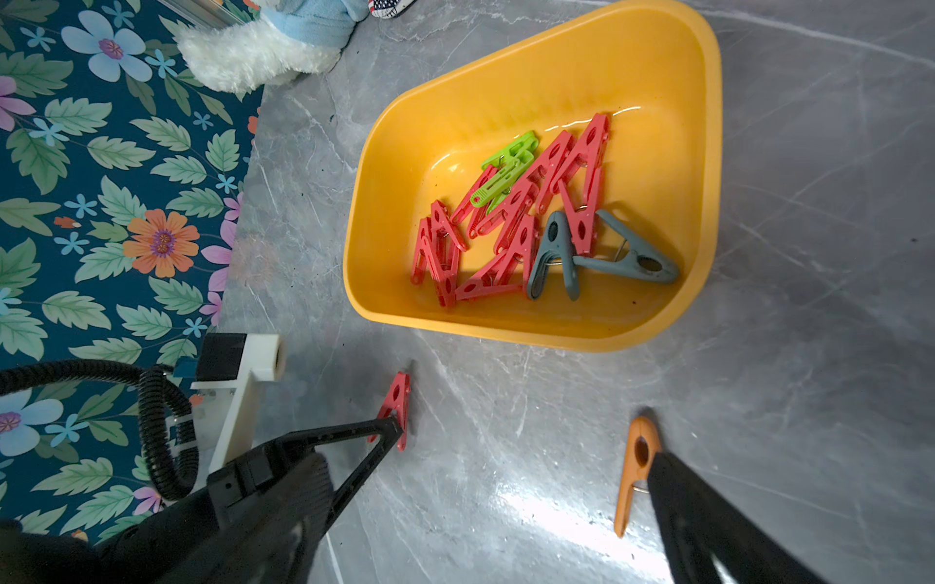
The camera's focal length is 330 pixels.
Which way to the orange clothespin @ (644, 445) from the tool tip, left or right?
Right
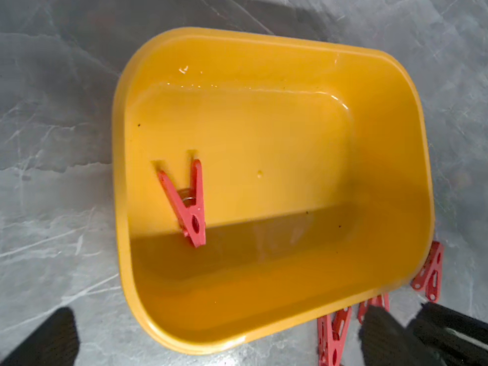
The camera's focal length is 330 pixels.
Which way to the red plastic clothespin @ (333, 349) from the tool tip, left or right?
Right
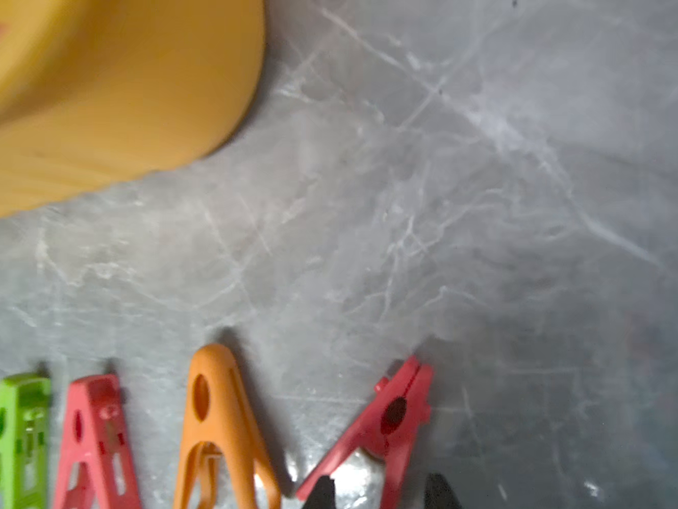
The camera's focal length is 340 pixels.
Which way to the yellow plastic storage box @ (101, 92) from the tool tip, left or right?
Left
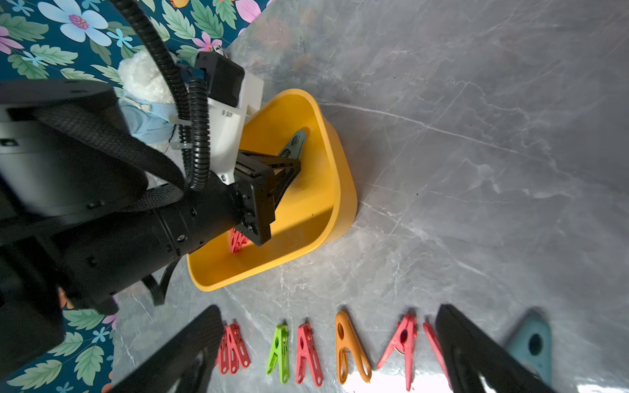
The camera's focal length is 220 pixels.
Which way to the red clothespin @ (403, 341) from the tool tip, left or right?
Right
